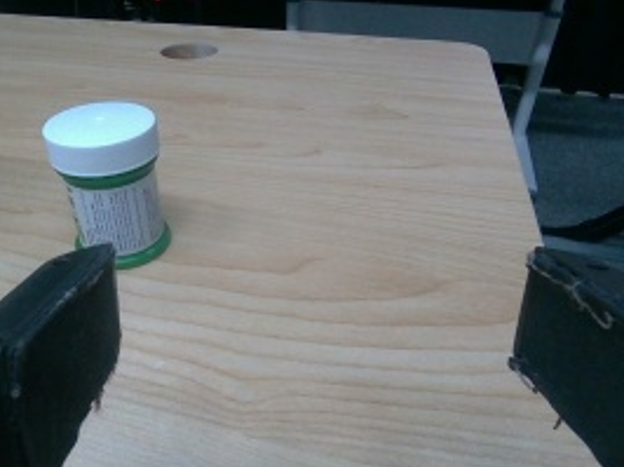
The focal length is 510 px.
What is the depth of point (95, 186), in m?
0.181
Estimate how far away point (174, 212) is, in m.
0.237
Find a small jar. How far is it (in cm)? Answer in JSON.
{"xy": [104, 144], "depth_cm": 17.1}
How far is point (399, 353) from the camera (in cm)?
16.9
